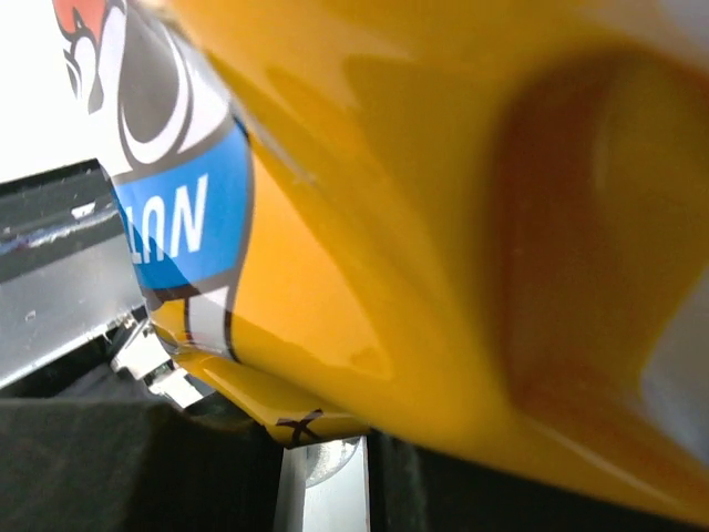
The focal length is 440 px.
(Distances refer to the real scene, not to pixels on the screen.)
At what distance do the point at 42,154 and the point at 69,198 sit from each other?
0.068 m

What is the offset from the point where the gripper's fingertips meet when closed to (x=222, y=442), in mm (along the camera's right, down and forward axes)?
(-8, -1, -105)

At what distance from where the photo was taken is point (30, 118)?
194 millimetres

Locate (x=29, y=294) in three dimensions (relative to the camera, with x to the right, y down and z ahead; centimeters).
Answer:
(-29.4, 2.0, 38.4)

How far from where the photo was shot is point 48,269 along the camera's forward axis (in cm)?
36.1

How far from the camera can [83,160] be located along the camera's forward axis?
9.85 inches

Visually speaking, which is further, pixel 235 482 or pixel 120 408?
pixel 235 482

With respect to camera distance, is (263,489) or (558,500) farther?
(263,489)

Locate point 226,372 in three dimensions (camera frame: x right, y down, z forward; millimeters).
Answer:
(-22, 17, 72)

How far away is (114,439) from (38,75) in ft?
0.672

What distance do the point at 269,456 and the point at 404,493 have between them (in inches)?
1.20

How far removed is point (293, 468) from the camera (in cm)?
7.9

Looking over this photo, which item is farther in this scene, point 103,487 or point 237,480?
point 237,480

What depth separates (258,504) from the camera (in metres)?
0.062

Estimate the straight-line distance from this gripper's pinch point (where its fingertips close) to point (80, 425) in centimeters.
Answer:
11.7

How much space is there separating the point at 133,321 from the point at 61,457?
81.7 cm

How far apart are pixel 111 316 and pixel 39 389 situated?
1.476 ft

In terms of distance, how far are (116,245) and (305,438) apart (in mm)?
413

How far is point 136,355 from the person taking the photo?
1.010 metres

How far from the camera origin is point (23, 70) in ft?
0.556

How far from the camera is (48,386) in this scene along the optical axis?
97.8cm

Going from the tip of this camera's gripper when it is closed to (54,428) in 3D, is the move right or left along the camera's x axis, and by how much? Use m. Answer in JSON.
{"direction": "left", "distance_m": 0.017}

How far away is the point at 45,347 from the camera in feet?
1.969

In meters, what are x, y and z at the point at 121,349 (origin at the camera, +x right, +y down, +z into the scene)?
(-0.523, 0.173, 0.954)
